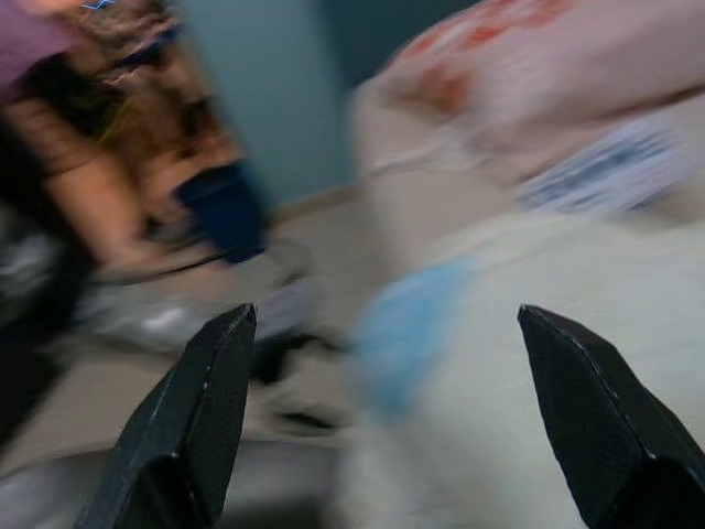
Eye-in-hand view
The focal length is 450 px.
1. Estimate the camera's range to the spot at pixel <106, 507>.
6.2 centimeters
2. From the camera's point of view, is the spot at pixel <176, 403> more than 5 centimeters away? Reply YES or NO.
YES
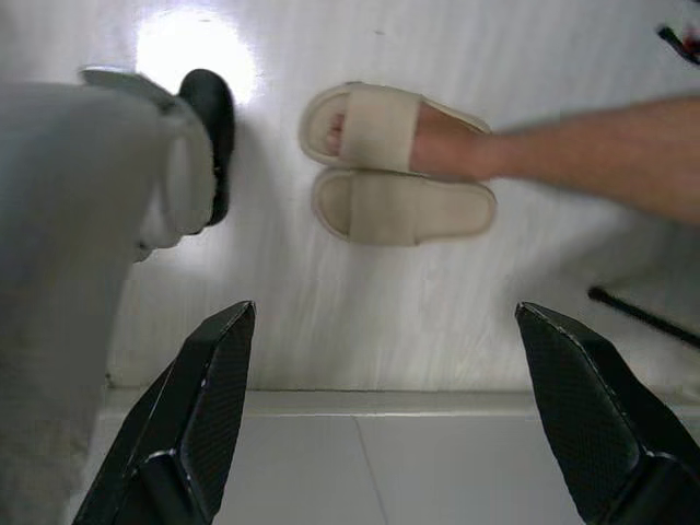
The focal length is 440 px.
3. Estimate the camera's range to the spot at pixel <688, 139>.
39.4 centimeters
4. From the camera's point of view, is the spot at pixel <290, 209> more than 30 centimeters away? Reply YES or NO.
YES
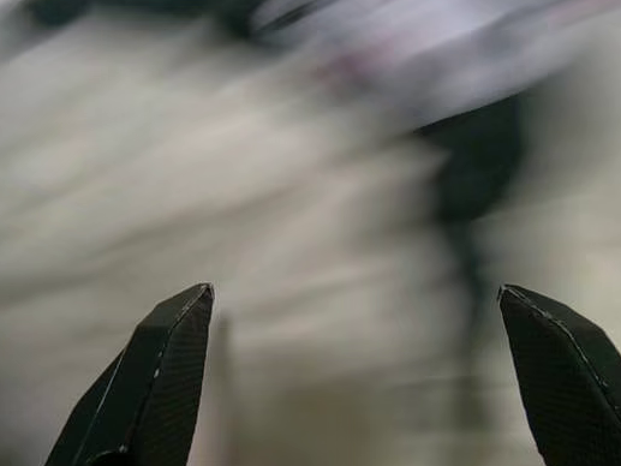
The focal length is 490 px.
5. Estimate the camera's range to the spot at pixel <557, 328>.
8.5 centimeters
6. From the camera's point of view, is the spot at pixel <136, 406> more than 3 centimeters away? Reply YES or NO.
YES
